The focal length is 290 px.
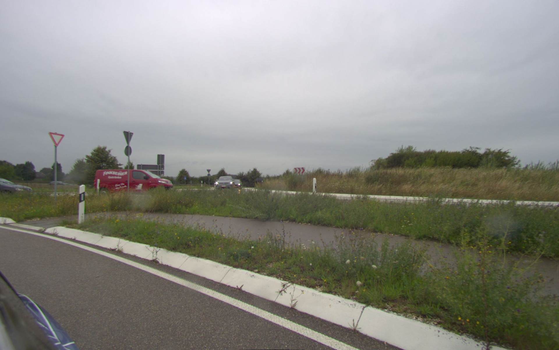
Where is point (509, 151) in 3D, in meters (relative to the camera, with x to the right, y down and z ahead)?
(25.87, -2.41, 32.13)

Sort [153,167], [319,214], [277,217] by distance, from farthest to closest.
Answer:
[153,167] > [277,217] > [319,214]

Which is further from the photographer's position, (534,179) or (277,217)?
(534,179)

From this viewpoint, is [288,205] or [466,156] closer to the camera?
[288,205]

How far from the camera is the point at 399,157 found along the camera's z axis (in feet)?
117

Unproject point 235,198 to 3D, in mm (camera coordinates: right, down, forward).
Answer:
(-1658, 1003, 12076)

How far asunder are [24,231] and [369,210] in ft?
31.0

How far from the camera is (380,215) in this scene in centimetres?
724

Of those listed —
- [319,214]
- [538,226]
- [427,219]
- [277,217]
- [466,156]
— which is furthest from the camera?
[466,156]

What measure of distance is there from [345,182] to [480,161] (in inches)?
796

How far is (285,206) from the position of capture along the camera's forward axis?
9.12m

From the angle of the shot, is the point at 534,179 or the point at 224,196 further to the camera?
the point at 534,179

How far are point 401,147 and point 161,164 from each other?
111 feet

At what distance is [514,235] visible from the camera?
5.08 meters

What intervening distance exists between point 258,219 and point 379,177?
1490 centimetres

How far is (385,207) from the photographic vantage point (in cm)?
849

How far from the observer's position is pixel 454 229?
5.64 meters

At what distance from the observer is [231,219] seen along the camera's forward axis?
932cm

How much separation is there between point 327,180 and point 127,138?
1574 cm

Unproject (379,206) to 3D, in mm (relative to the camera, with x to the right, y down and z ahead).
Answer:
(2994, 902, 8357)

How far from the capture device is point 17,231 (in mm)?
8204

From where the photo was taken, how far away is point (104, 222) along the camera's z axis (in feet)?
26.0

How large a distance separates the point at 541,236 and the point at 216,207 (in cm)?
881
